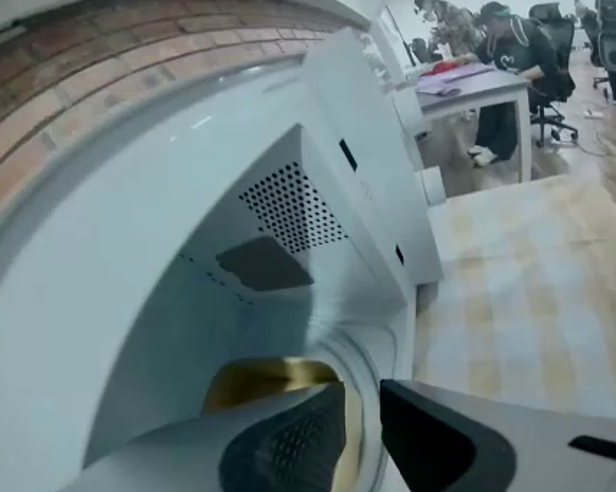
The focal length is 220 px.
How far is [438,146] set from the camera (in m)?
2.097

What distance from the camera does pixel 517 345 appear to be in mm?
137

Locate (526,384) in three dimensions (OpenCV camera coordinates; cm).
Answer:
(19.7, 12.5, 11.0)

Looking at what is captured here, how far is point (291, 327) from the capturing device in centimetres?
28.8

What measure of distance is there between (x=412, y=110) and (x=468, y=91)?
39.05 inches

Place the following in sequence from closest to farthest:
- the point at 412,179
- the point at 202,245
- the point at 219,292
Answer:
the point at 412,179
the point at 202,245
the point at 219,292

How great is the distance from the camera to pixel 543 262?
0.165 meters

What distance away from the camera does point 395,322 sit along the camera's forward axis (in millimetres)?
202

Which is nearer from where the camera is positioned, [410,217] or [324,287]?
[410,217]

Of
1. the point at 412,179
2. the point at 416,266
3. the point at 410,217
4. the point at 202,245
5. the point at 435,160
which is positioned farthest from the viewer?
the point at 435,160

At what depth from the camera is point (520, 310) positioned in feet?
0.511

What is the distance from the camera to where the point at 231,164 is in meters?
0.083

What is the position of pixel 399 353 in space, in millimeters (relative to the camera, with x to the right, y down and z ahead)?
(86, 103, 179)

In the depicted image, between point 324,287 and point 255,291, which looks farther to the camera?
point 255,291

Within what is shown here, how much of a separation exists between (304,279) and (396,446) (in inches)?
6.95

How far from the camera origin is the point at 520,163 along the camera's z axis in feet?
2.523

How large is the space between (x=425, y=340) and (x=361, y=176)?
0.630 feet

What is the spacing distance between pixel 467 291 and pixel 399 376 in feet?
0.452

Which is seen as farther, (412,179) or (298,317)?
(298,317)

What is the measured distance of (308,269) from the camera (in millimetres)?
214

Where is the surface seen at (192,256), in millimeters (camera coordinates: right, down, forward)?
(-153, 11, 282)

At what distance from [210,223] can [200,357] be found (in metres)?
0.201

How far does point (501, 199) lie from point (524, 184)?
56 millimetres
